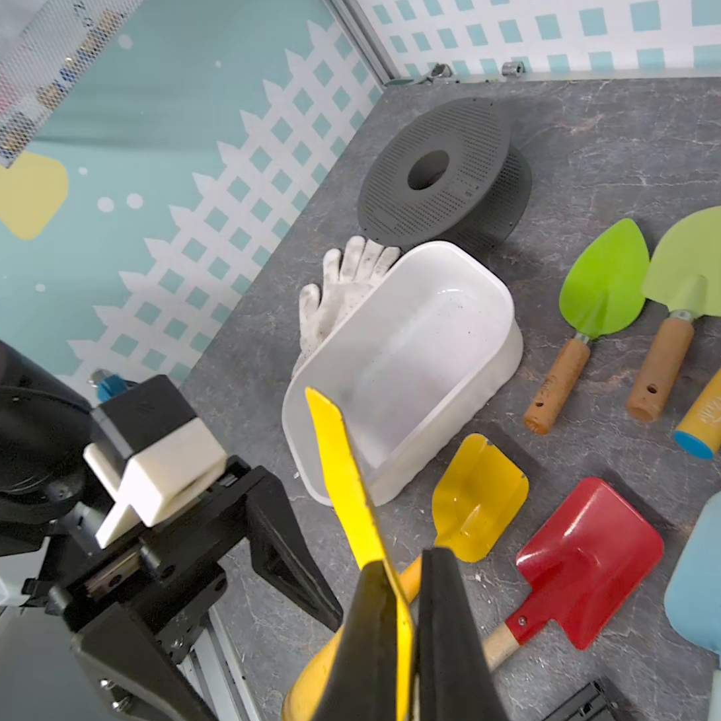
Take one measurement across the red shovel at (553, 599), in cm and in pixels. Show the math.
Physical size ≈ 13.3 cm
Edge pixels: (504, 661), (630, 506)
Apparent size = √((630 - 504)² + (661 - 506)²) = 200 px
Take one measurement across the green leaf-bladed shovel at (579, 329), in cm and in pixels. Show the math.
Physical size ≈ 18.8 cm
Edge pixels: (524, 418), (641, 233)
Apparent size = √((641 - 524)² + (418 - 233)²) = 219 px
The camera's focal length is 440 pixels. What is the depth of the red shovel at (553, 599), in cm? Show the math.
Distance from the camera = focal length × physical size / apparent size = 440 × 13.3 / 200 = 29.3 cm
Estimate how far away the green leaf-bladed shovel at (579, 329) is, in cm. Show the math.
Distance from the camera = focal length × physical size / apparent size = 440 × 18.8 / 219 = 37.8 cm
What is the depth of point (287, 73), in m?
0.736
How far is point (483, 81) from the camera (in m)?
0.647
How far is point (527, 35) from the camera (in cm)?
58.6
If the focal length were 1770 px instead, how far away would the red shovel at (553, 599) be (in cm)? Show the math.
Distance from the camera = focal length × physical size / apparent size = 1770 × 13.3 / 200 = 117.7 cm
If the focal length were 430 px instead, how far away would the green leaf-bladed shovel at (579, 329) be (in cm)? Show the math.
Distance from the camera = focal length × physical size / apparent size = 430 × 18.8 / 219 = 36.9 cm
